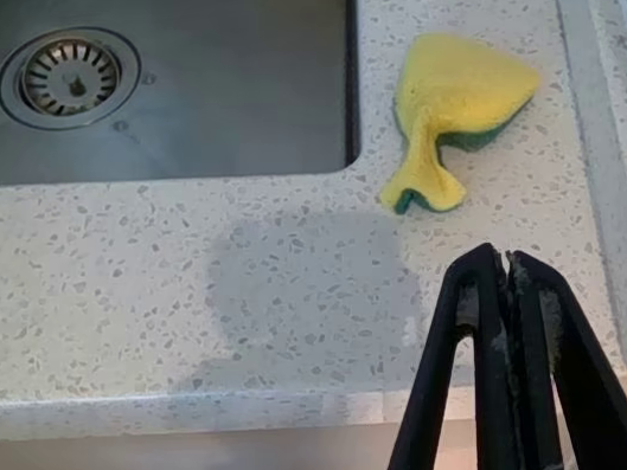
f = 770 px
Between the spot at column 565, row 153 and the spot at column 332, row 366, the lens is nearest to the spot at column 332, row 366.
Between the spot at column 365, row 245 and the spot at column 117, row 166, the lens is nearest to the spot at column 365, row 245.
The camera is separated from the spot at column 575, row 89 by 355 mm.
